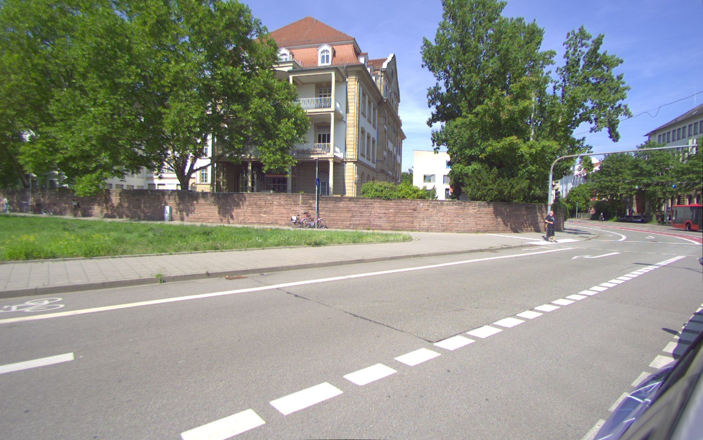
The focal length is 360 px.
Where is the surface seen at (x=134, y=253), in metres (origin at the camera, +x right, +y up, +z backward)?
(-5.90, -1.01, -10.13)

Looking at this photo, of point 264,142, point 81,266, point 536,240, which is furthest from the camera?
point 264,142

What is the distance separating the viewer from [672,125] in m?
74.6

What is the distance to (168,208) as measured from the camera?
2785 centimetres

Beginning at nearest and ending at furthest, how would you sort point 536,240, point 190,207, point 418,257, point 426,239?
point 418,257 < point 426,239 < point 536,240 < point 190,207

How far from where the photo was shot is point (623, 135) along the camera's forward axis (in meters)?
25.8

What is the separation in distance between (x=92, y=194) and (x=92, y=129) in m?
7.19

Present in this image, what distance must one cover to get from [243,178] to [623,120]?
32.9 meters

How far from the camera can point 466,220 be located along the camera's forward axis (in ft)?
87.4

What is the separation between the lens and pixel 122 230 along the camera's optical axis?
1780cm

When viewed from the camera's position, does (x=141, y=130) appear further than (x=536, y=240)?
Yes

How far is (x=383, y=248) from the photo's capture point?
14.2m

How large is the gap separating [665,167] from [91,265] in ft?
285

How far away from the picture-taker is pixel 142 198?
94.9 feet

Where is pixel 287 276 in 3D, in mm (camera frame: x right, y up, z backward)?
(-1413, -1394, -8672)

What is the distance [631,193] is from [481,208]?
74636mm

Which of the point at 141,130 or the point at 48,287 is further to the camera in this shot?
the point at 141,130

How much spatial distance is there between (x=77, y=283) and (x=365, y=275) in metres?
5.94

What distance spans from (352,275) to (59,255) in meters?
7.35

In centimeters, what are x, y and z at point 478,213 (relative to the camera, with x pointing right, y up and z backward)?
(978, 16, -2695)

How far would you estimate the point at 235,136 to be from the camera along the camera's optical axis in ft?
85.6

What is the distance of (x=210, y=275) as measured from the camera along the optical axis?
8.46m
